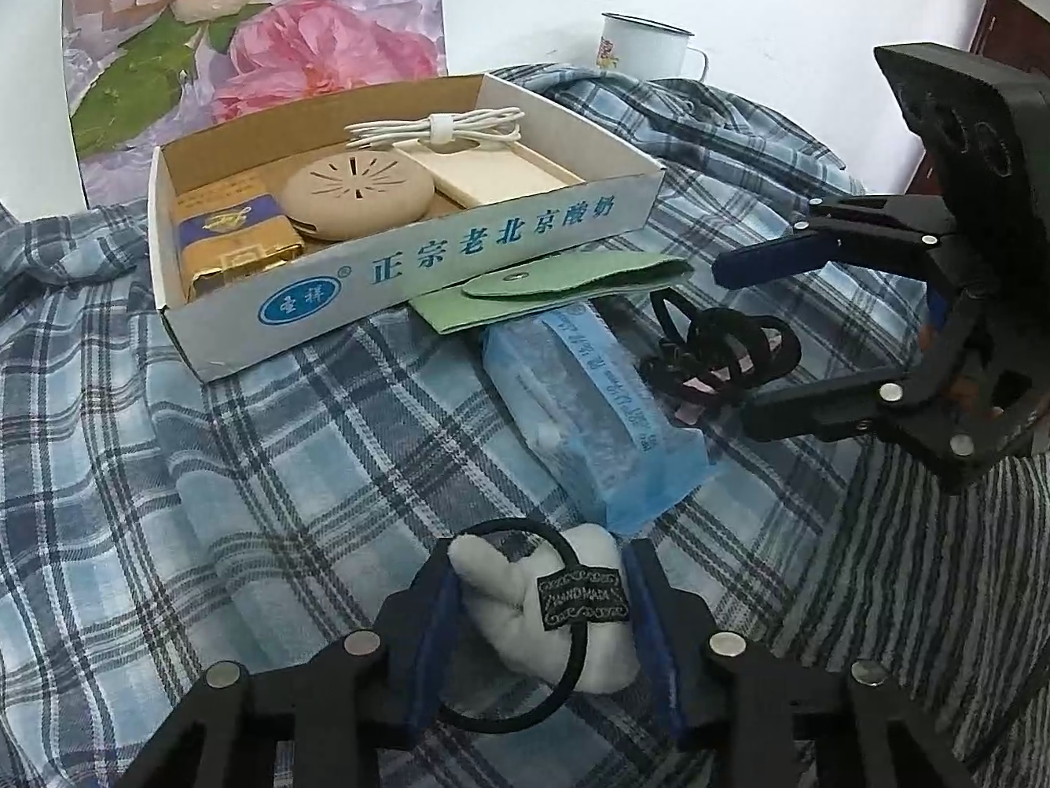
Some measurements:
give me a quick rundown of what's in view A gripper is holding a white plush item with a black elastic loop, and a second gripper reaches in from the right. Behind it are a blue plastic packet, a green folded pouch, a bundle of black cord and an open box with a few items in it. A mug and a floral picture are at the back.
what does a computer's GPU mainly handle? graphics and parallel computation
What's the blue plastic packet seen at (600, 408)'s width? The estimated width of the blue plastic packet seen at (600, 408) is 39 mm.
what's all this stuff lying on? blue plaid fabric
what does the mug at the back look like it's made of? It looks like enamel-coated metal.
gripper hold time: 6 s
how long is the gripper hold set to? The gripper hold time is 6 s.
